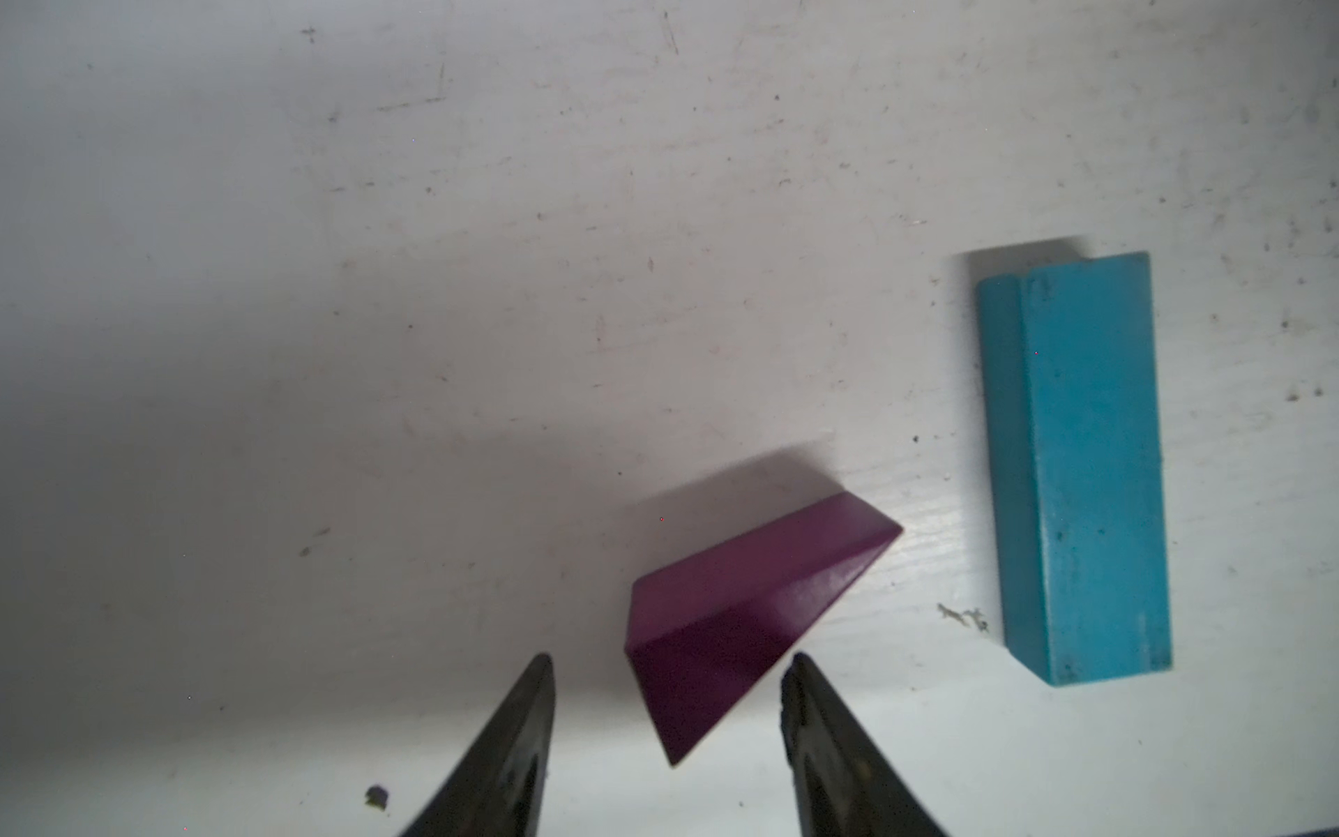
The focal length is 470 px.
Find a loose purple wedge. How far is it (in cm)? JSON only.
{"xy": [740, 616], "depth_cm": 9.1}
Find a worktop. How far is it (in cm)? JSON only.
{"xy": [363, 290], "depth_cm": 11.4}
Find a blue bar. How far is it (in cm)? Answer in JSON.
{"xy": [1079, 471], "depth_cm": 10.4}
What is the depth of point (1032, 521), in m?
0.106
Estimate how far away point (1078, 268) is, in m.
0.100
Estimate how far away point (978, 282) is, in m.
0.114
